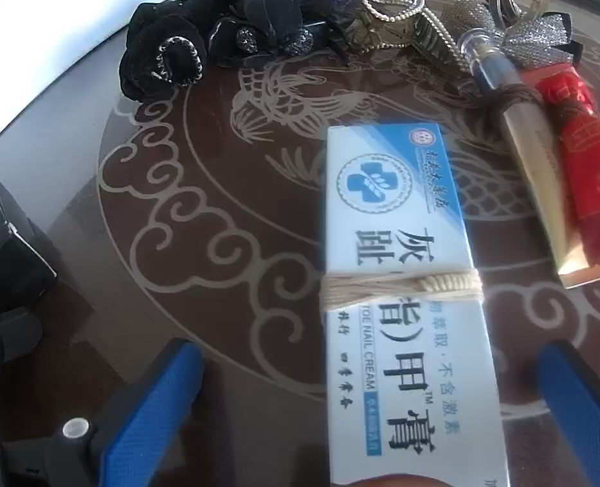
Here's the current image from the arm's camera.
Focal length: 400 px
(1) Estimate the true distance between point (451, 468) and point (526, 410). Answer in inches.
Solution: 1.6
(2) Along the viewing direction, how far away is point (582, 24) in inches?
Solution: 9.1
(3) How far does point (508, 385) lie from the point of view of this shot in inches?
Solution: 4.1
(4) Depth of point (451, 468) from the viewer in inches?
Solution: 2.9
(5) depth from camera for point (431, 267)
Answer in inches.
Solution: 4.0
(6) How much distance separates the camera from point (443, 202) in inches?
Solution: 4.5
